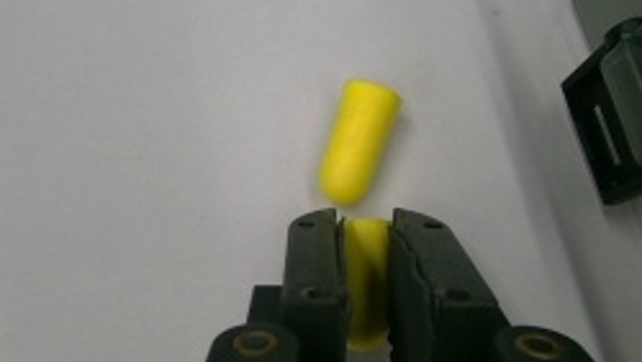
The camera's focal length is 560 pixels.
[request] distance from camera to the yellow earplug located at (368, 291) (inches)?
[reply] approximately 3.6 inches
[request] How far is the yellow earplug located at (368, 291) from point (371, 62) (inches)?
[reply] approximately 2.3 inches
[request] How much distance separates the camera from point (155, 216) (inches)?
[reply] approximately 4.7 inches
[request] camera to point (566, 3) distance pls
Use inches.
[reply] approximately 5.1 inches
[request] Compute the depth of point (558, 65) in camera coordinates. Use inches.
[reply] approximately 4.9 inches
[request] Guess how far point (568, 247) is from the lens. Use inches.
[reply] approximately 4.5 inches
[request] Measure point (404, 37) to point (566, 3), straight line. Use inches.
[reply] approximately 1.5 inches
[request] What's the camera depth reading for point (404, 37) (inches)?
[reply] approximately 5.1 inches
